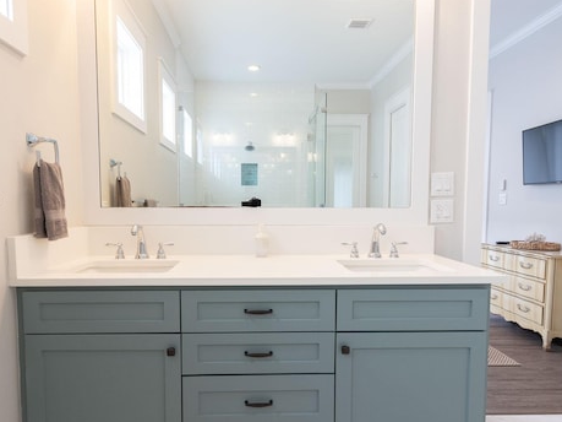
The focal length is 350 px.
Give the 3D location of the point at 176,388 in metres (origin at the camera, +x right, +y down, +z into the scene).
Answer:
(-0.37, 0.63, 1.22)

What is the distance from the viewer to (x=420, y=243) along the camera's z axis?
1.78 m

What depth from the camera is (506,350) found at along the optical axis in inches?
108

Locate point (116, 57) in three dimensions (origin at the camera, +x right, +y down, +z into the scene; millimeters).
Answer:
(-805, -751, 1712)

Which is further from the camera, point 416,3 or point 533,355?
point 533,355

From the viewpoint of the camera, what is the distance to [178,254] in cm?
172

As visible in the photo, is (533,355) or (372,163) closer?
(372,163)

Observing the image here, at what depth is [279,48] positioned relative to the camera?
5.78ft

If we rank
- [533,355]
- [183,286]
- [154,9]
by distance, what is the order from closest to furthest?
[183,286] → [154,9] → [533,355]

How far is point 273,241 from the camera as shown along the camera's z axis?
5.75ft

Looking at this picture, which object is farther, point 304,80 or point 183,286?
point 304,80

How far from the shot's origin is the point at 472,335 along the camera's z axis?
4.23 ft

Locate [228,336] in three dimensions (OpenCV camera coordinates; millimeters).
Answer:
(-188, 446, 1232)

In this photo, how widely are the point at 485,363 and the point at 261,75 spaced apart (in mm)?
1561

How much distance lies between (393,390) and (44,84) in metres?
1.78

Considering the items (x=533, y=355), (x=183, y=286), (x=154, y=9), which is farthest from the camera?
(x=533, y=355)

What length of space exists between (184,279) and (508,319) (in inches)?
121

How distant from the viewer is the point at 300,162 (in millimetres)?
1803

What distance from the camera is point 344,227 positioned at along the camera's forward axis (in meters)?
1.77

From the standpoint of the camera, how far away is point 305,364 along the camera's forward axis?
125 centimetres

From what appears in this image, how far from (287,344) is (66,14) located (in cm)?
169

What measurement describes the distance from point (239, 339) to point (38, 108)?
1.17 m

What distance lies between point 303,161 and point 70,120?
110 centimetres
